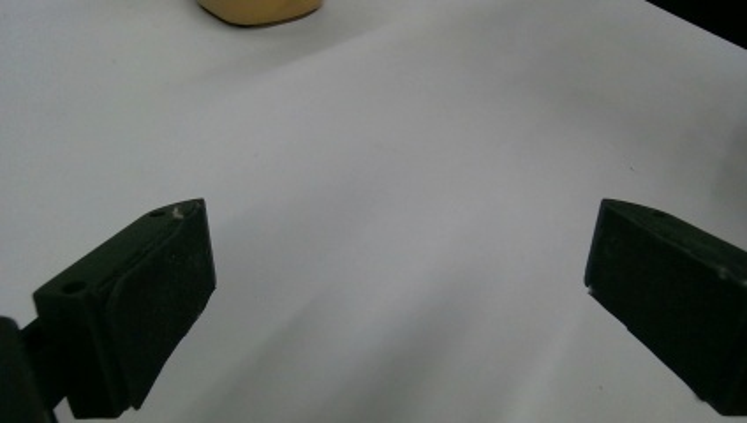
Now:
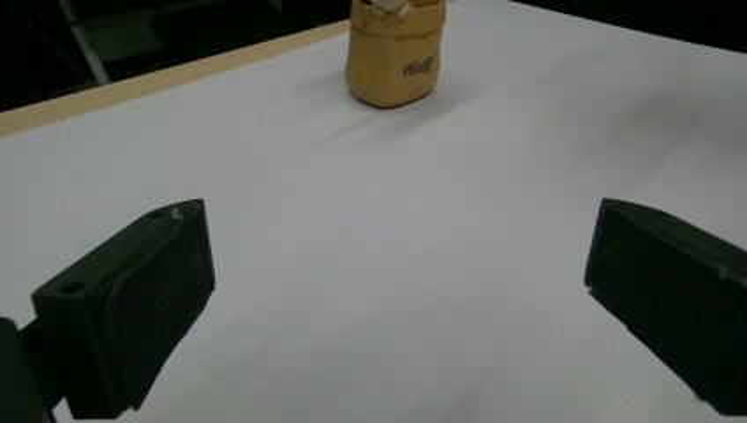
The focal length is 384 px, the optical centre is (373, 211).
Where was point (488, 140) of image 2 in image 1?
[383, 99]
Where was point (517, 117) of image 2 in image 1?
[428, 67]
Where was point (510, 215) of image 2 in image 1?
[389, 235]
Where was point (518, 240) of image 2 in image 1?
[394, 281]
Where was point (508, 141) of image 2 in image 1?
[409, 105]
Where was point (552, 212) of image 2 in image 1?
[450, 230]
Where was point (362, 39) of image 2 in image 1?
out of view
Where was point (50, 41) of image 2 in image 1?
out of view
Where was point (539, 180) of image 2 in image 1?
[442, 174]
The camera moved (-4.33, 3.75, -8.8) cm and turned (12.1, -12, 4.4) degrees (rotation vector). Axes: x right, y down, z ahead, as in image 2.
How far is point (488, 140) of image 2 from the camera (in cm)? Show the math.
In image 1: (383, 99)
Lens distortion: small
Corrected for the turn = (383, 99) rotated by (-12.1, 12, -4.4) degrees = (458, 178)
Shift in y = 178 - 140 = 38 px
Pixels from centre = 178 - 211 = -33 px
Depth = (focal length * move down - pixels from centre * move ahead) / shift = (384 * 3.75 - (-33) * (-8.8)) / 38 = (1440 - 290.4) / 38 = 1149.6 / 38 = 30.3 cm
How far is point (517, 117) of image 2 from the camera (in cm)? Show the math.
In image 1: (428, 67)
Lens distortion: small
Corrected for the turn = (428, 67) rotated by (-12.1, 12, -4.4) degrees = (500, 143)
Shift in y = 143 - 117 = 26 px
Pixels from centre = 143 - 211 = -68 px
Depth = (focal length * move down - pixels from centre * move ahead) / shift = (384 * 3.75 - (-68) * (-8.8)) / 26 = (1440 - 598.4) / 26 = 841.6 / 26 = 32.4 cm
